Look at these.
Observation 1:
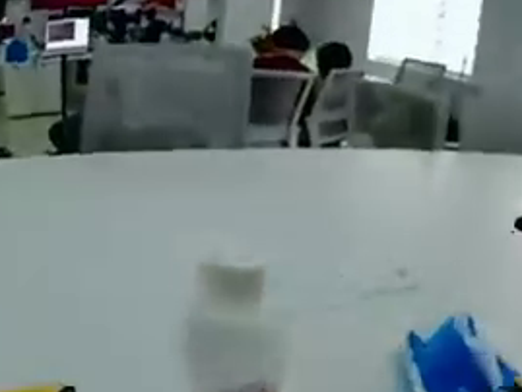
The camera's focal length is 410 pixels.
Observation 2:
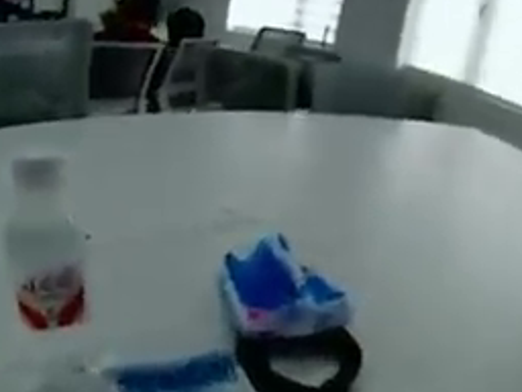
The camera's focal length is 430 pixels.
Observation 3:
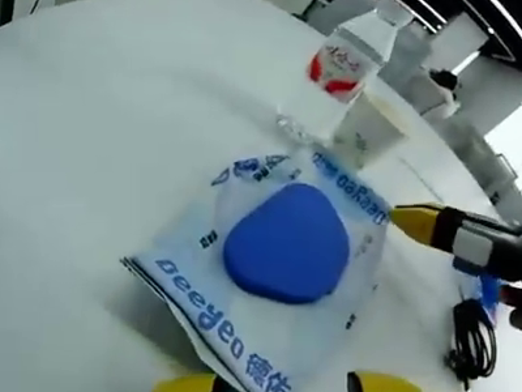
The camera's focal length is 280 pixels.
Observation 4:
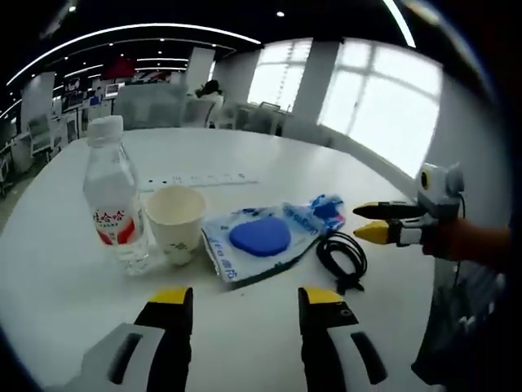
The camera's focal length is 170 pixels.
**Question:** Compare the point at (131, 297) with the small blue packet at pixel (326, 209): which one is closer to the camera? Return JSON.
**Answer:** {"answer": "point at (131, 297)"}

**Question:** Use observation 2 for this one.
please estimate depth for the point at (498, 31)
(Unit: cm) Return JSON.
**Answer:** {"answer_cm": 221.9}

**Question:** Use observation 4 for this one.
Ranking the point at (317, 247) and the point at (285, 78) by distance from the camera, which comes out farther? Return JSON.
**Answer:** {"answer": "point at (285, 78)"}

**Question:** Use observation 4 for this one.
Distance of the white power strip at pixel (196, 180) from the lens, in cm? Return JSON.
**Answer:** {"answer_cm": 38.9}

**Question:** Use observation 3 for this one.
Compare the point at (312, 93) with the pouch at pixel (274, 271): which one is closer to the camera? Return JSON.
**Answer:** {"answer": "pouch at pixel (274, 271)"}

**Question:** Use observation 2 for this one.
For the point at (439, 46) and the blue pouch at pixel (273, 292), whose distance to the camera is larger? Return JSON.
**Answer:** {"answer": "point at (439, 46)"}

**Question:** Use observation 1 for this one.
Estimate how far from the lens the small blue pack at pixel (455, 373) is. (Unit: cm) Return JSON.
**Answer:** {"answer_cm": 30.0}

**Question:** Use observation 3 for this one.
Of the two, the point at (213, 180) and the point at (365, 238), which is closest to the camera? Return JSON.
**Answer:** {"answer": "point at (213, 180)"}

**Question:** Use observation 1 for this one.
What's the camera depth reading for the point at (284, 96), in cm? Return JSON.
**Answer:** {"answer_cm": 209.7}

